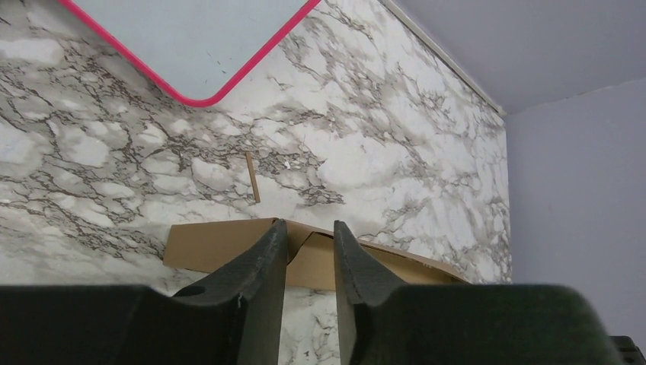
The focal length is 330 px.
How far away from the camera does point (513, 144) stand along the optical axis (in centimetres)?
83.9

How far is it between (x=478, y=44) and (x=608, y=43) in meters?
0.225

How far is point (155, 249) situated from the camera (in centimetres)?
25.1

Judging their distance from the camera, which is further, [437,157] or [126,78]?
[437,157]

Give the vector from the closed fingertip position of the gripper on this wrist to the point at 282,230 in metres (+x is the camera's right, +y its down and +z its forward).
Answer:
(-0.010, -0.002, -0.019)

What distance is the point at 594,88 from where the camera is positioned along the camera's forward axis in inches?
28.76

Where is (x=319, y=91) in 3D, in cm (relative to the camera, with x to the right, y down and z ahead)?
(-0.8, -11.3, 39.2)

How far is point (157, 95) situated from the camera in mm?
265

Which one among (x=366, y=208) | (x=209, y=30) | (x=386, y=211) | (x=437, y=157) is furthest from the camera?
(x=437, y=157)

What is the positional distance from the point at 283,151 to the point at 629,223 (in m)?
0.715

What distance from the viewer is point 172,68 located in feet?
0.774

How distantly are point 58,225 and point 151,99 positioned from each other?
11.2 centimetres

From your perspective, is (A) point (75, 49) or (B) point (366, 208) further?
(B) point (366, 208)

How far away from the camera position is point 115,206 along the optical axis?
0.236 metres

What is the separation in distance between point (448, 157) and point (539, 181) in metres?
0.341

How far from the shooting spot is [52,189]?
0.700 ft

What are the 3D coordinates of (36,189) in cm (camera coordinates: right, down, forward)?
(-18.4, 0.2, 20.8)

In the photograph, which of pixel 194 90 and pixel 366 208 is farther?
pixel 366 208

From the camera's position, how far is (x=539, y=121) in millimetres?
805

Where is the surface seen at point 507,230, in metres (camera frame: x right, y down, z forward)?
(0.418, 0.103, 0.755)

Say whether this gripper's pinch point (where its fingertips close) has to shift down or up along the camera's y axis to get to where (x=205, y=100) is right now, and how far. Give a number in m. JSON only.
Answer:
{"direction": "up", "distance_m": 0.084}

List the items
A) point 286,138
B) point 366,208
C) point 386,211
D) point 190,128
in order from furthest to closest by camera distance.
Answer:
point 386,211
point 366,208
point 286,138
point 190,128

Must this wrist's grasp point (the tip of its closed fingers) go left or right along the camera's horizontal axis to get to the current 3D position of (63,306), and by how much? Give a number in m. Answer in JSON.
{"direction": "left", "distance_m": 0.019}

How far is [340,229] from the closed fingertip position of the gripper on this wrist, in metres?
0.022

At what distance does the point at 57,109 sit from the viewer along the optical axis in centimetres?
22.0

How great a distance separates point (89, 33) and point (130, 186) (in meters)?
0.116

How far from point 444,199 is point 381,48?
27.0 cm
